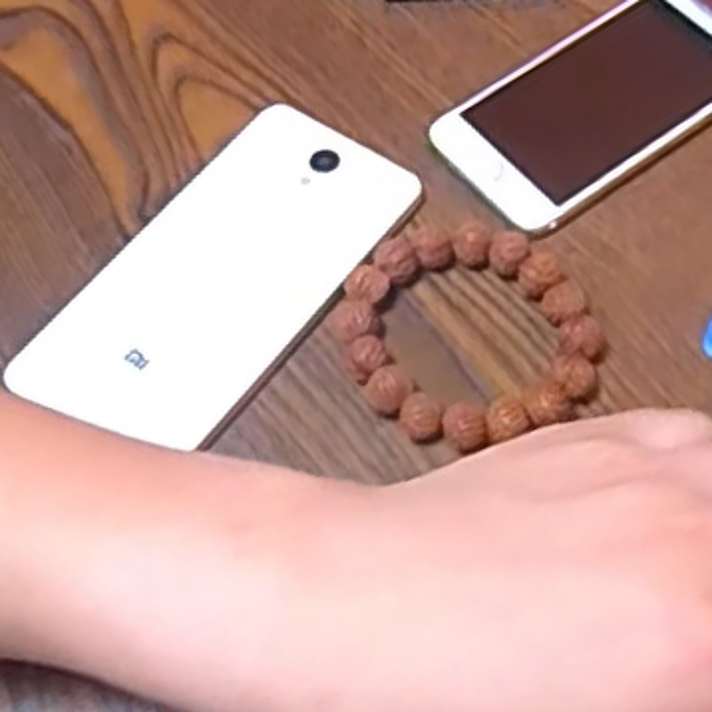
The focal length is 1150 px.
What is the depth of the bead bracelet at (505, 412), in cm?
39.4
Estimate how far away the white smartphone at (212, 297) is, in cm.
41.4
